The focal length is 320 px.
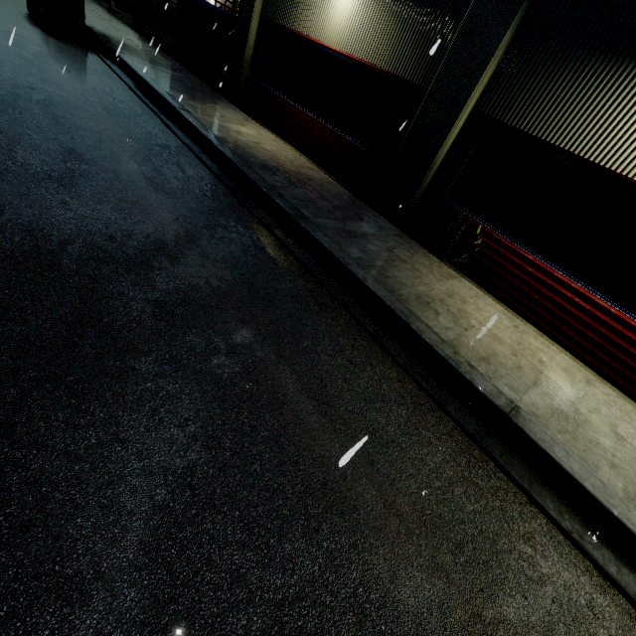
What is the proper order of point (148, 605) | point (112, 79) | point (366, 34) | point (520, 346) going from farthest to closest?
1. point (112, 79)
2. point (366, 34)
3. point (520, 346)
4. point (148, 605)

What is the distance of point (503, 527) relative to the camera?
264cm

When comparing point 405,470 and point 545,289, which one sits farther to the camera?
point 545,289

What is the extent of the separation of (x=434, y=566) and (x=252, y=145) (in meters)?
8.37

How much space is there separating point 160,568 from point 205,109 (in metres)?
10.0

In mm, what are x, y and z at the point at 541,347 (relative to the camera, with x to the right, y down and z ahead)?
(3576, 470, 5098)

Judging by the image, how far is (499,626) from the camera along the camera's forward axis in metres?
2.07

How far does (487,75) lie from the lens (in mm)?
5715

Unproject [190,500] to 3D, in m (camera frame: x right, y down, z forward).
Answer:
(-0.78, 1.11, 1.94)

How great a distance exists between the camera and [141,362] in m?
2.52

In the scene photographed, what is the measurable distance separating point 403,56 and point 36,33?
10223mm

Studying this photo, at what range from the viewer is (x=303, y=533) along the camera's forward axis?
2043 mm

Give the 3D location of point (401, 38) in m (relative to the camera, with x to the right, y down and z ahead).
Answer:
(1.81, -6.02, 6.84)

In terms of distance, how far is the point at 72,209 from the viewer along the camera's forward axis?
363cm

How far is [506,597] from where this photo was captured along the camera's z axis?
222 centimetres

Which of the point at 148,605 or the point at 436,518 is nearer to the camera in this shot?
the point at 148,605

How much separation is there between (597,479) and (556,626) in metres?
1.52

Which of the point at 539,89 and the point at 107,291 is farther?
the point at 539,89

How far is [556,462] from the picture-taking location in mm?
3100

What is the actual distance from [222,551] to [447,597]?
1.50m

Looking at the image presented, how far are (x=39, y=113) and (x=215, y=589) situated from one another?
7096 mm

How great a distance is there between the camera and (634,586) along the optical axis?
260 cm

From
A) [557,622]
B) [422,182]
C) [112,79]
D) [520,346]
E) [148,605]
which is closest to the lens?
[148,605]
